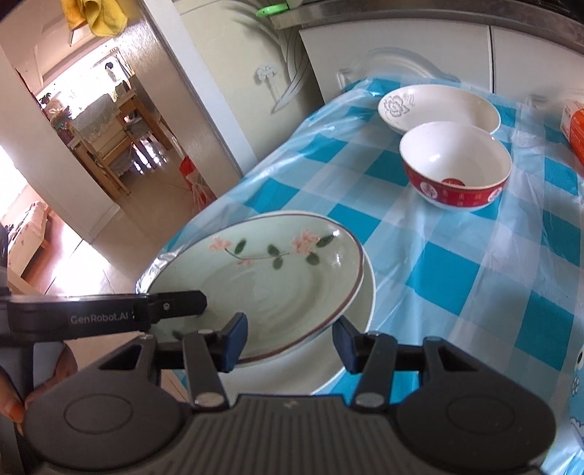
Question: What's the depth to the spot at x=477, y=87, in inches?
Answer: Looks like 12.3 in.

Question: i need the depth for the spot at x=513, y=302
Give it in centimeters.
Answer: About 16.0 cm.

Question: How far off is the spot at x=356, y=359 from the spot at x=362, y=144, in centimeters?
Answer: Estimated: 30.9 cm.

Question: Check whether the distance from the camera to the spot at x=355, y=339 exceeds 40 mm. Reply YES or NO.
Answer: YES

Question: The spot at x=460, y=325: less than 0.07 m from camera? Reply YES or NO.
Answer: NO

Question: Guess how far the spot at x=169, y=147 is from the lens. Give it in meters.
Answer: That's 2.313 m.

